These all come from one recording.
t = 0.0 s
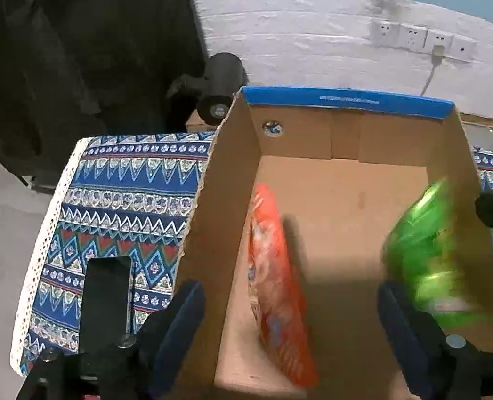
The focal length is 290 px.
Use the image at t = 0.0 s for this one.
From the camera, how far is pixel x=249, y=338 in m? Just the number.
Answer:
0.262
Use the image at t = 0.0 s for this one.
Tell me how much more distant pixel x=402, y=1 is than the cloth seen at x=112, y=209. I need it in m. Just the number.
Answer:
0.186
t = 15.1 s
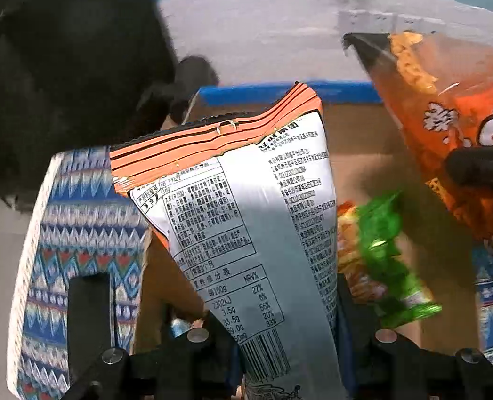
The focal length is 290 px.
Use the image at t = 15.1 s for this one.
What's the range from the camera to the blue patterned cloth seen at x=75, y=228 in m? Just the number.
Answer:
0.361
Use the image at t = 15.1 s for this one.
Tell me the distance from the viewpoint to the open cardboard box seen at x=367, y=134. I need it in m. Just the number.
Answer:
0.298
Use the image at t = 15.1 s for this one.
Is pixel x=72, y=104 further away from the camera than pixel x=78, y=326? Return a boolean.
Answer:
True
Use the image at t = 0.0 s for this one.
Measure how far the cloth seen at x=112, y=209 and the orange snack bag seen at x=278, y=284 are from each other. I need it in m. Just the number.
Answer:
0.284
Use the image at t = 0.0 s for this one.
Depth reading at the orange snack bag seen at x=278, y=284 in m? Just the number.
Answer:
0.182
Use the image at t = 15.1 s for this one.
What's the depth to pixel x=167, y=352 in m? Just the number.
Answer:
0.073
